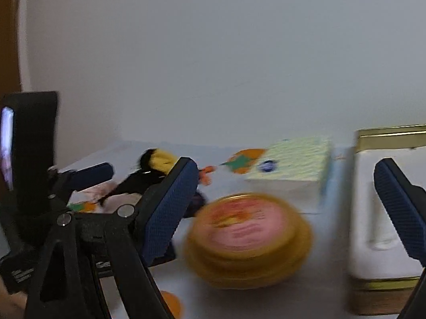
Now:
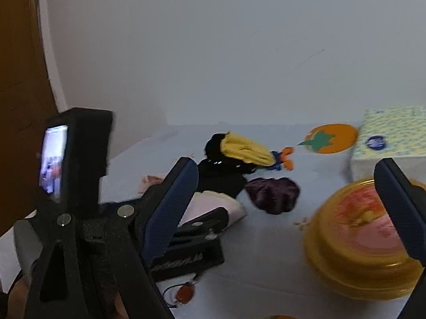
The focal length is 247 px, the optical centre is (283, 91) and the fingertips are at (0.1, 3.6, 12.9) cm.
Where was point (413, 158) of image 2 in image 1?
[293, 181]
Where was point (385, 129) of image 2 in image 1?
[281, 155]
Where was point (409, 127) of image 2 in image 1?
[303, 155]
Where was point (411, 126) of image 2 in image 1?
[305, 154]
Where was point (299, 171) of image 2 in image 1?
[213, 187]
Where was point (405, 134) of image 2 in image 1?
[296, 160]
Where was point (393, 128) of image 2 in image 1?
[288, 154]
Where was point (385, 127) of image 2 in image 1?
[282, 153]
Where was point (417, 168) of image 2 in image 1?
[298, 190]
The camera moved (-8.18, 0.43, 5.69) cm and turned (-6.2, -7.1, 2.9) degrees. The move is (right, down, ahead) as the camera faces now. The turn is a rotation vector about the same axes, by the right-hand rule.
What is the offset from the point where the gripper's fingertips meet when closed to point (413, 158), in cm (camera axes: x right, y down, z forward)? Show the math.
In image 1: (293, 181)
Lens distortion: too large to triangulate
Depth by eye ≈ 21.9 cm
Right of the camera ≈ 13.2 cm
Down from the camera ≈ 6.8 cm
Offset = (right, down, depth) - fingertips = (13.2, 6.8, 21.9) - (0.1, 3.6, 12.9) = (13.1, 3.2, 9.0) cm
If I closed now, would that point be between the fingertips? no
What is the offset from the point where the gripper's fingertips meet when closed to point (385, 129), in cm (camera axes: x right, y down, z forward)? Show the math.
In image 1: (281, 155)
Lens distortion: too large to triangulate
Depth by eye ≈ 28.0 cm
Right of the camera ≈ 12.5 cm
Down from the camera ≈ 4.7 cm
Offset = (right, down, depth) - fingertips = (12.5, 4.7, 28.0) - (0.1, 3.6, 12.9) = (12.4, 1.1, 15.1) cm
If I closed now, would that point be between the fingertips? no
